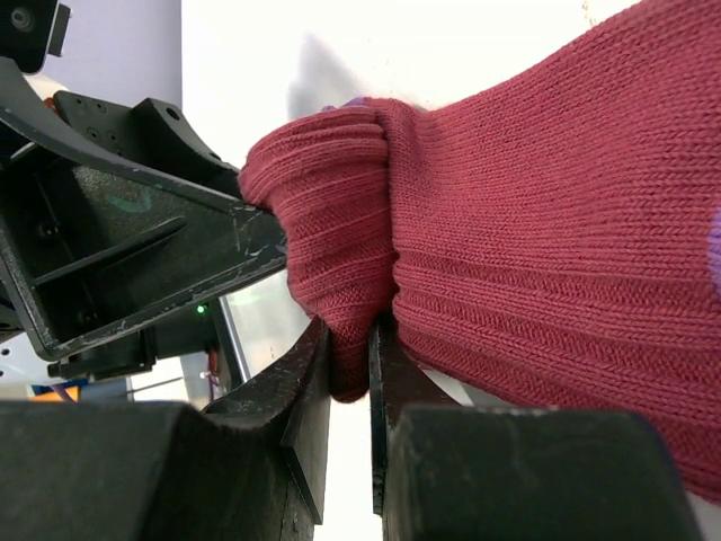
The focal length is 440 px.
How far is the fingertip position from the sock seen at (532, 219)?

7.3 cm

